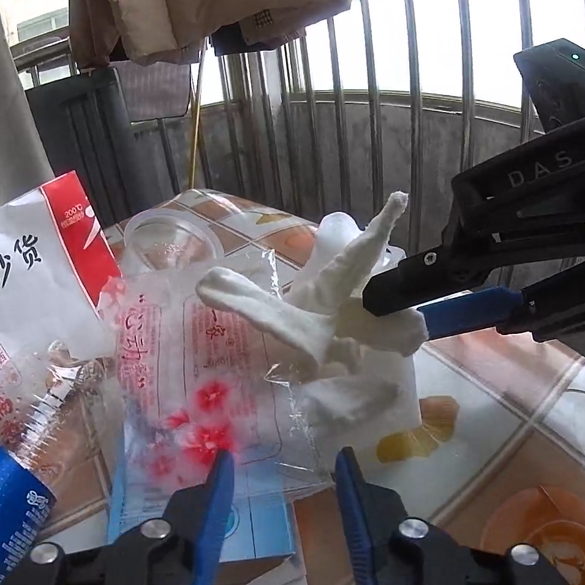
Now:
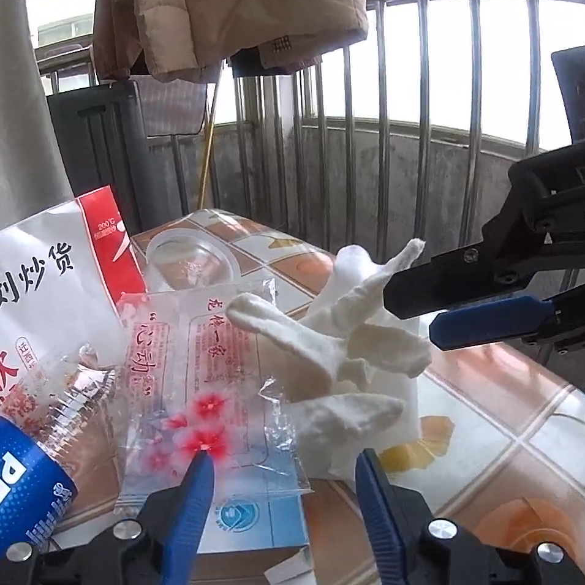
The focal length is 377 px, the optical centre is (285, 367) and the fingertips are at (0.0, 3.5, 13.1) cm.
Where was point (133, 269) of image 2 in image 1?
[106, 255]
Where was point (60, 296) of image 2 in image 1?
[31, 291]
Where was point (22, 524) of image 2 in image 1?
out of view
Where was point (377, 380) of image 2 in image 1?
[368, 360]
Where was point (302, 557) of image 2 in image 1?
[291, 564]
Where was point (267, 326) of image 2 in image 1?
[243, 304]
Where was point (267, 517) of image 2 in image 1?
[248, 526]
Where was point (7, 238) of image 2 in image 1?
out of view
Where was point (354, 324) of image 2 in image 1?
[340, 299]
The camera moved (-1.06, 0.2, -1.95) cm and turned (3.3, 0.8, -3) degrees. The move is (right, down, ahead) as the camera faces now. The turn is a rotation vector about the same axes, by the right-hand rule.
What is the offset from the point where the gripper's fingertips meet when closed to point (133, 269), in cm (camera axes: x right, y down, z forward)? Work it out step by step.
Match in image 1: (106, 255)
Lens distortion: too large to triangulate
Depth by eye ≈ 24.1 cm
Right of the camera ≈ -10.6 cm
Down from the camera ≈ -6.9 cm
Offset = (right, down, depth) − fingertips = (-10.6, -6.9, 24.1) − (0.0, 3.5, 13.1) = (-10.6, -10.4, 11.0) cm
Between the fingers? no
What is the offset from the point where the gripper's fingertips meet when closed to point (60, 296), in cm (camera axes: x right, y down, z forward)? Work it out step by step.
Match in image 1: (31, 291)
Lens distortion: too large to triangulate
Depth by eye ≈ 20.2 cm
Right of the camera ≈ -14.0 cm
Down from the camera ≈ -4.5 cm
Offset = (right, down, depth) − fingertips = (-14.0, -4.5, 20.2) − (0.0, 3.5, 13.1) = (-14.0, -8.0, 7.1) cm
Between the fingers? no
